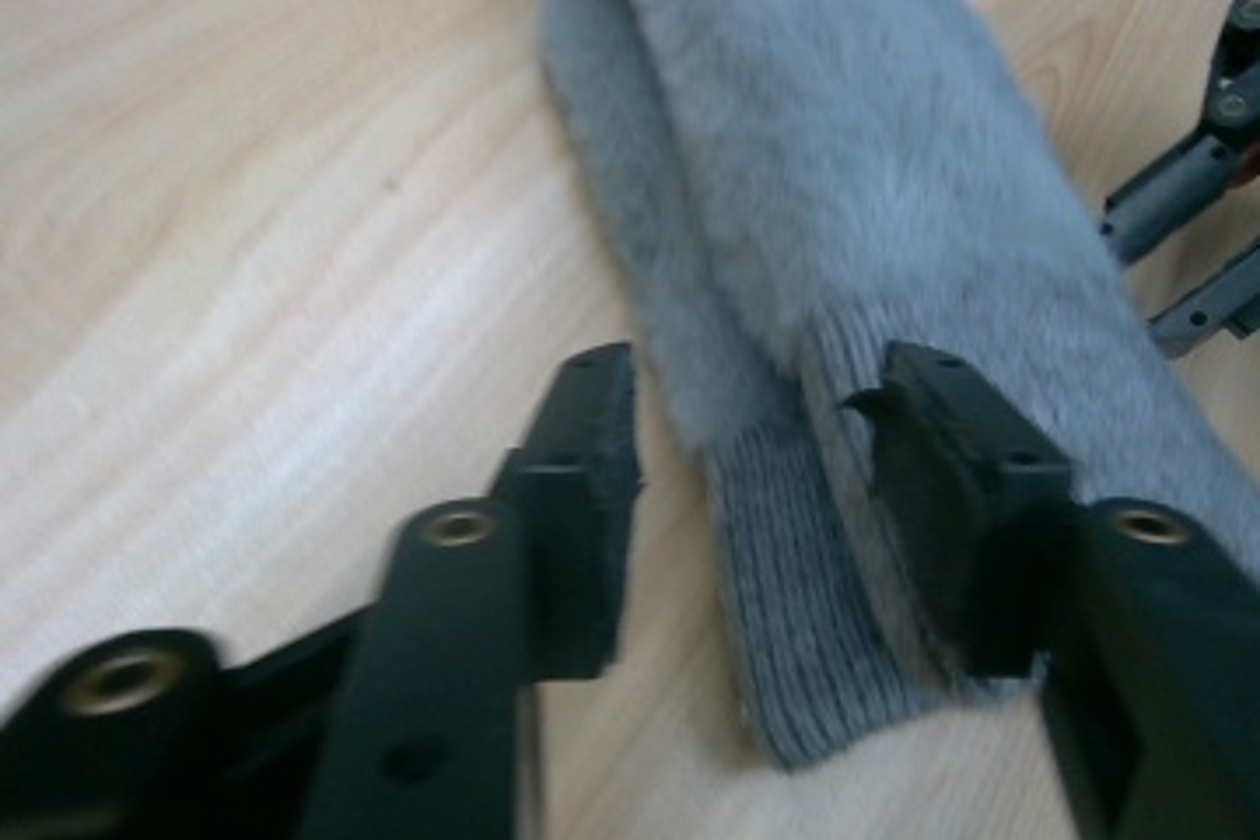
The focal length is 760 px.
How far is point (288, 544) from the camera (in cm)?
14.5
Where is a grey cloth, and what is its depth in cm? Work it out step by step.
Pixel: (873, 215)
Edges: (666, 383), (1103, 245)
Span in the image = sqrt((1103 - 666)^2 + (383 - 245)^2) = 458 px
Actual span ≈ 10.3 cm
Distance from the camera = focal length * actual span / span in the image = 760 * 10.3 / 458 = 17.1 cm
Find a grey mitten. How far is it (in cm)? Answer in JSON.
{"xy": [827, 691], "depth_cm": 14.2}
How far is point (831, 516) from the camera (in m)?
0.155
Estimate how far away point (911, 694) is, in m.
0.142
